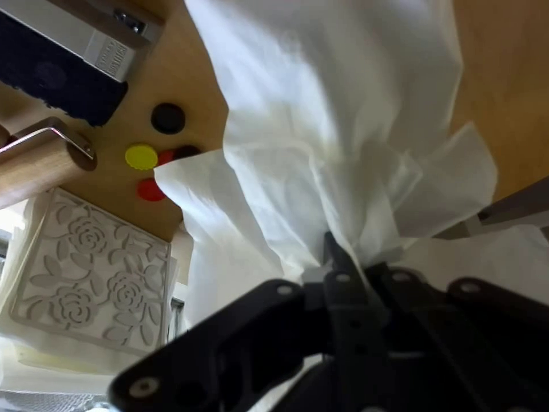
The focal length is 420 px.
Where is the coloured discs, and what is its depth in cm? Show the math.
Pixel: (141, 157)
Endpoints: (124, 157), (158, 157)
Size in the image = 158 - 124 = 34 px
True size: about 3.3 cm
Depth = focal length * true size / size in the image = 420 * 3.3 / 34 = 40.8 cm
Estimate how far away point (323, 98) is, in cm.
14.3
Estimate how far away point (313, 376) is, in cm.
9.1
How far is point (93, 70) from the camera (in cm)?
33.9
